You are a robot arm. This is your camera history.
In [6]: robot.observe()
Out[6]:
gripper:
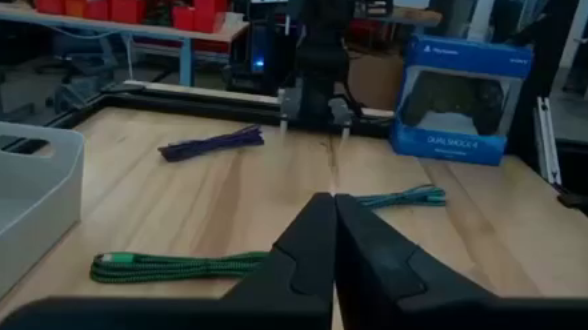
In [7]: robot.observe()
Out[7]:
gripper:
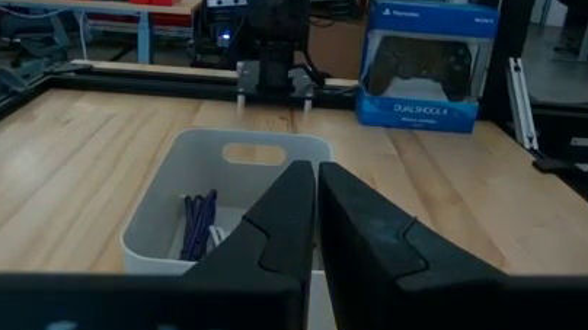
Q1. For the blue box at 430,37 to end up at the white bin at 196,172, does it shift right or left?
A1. left

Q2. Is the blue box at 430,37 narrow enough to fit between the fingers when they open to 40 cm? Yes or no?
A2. yes

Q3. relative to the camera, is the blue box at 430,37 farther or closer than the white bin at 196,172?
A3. farther

